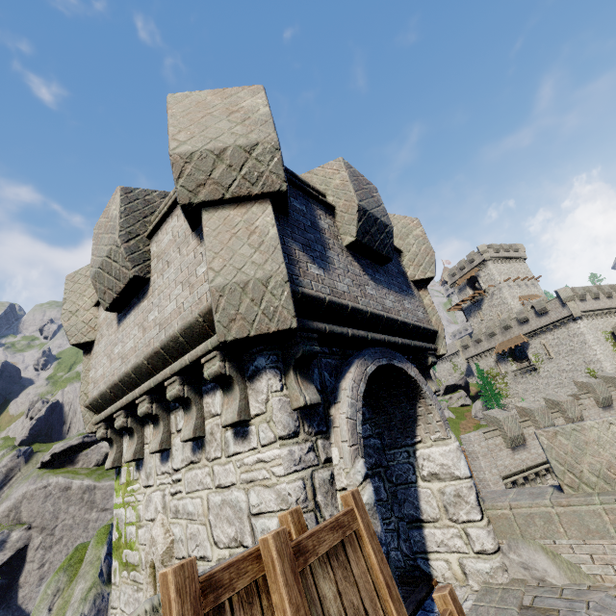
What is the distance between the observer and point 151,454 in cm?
511

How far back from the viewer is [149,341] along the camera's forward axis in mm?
4656

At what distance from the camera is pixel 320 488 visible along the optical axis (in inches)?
133

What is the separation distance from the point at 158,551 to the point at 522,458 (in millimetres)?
22321

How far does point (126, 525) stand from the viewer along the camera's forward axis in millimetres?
5316

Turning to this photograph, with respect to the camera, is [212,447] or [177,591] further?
[212,447]

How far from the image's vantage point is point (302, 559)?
2.05 metres

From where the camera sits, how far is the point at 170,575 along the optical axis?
162 cm

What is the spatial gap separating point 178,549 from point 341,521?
3.02 m

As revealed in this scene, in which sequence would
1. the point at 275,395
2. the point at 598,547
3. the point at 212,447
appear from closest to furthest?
the point at 275,395 → the point at 212,447 → the point at 598,547

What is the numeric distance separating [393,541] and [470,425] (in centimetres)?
5548

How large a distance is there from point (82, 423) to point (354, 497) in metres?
91.6

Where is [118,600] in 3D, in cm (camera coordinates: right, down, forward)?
(-311, 481, 507)

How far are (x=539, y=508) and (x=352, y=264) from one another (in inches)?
197

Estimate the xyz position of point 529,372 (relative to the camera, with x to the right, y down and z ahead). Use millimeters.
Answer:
(33404, 9637, 46375)

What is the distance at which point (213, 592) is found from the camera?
1732 mm

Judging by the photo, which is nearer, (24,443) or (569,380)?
(569,380)

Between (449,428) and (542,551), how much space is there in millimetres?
2088

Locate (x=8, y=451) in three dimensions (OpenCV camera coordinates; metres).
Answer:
(-57.37, 27.53, 58.94)

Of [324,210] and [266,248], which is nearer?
[266,248]

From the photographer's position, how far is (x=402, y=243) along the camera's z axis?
7805 mm

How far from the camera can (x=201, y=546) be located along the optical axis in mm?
3826

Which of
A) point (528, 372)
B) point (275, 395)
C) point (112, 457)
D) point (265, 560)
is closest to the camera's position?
point (265, 560)
